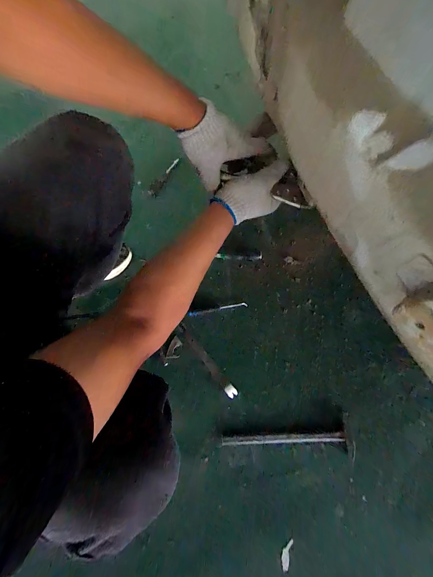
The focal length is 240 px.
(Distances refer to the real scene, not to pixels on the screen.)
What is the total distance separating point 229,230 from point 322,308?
0.40 meters

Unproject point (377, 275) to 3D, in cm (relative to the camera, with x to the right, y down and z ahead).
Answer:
(15.3, -1.2, 23.3)

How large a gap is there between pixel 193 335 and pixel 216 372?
0.376 feet

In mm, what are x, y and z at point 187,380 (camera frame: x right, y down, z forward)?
(-73, 235, 625)

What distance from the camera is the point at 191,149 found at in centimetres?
36.4

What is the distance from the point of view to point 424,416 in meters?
0.57

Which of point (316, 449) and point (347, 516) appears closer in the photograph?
point (347, 516)

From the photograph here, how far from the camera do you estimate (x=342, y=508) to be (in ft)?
1.78

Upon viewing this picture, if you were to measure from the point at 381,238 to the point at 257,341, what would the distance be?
494 mm

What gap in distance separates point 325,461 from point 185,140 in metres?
0.78

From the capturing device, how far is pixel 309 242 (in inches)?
27.22

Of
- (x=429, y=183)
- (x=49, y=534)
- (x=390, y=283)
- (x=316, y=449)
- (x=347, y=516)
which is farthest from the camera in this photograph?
(x=316, y=449)

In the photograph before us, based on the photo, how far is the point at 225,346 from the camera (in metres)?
0.66

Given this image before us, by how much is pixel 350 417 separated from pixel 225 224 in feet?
1.79

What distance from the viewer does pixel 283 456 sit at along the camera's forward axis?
2.057 ft

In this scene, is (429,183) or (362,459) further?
(362,459)

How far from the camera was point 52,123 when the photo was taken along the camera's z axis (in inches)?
13.62

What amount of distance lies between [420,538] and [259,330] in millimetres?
512

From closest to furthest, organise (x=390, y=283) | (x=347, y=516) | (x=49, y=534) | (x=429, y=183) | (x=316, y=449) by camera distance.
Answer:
(x=429, y=183) → (x=390, y=283) → (x=49, y=534) → (x=347, y=516) → (x=316, y=449)

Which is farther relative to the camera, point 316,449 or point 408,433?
point 316,449

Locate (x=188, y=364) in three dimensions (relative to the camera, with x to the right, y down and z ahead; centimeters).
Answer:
(-7.4, 19.9, 64.4)

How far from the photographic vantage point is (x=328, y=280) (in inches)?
26.65

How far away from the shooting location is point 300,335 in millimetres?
658
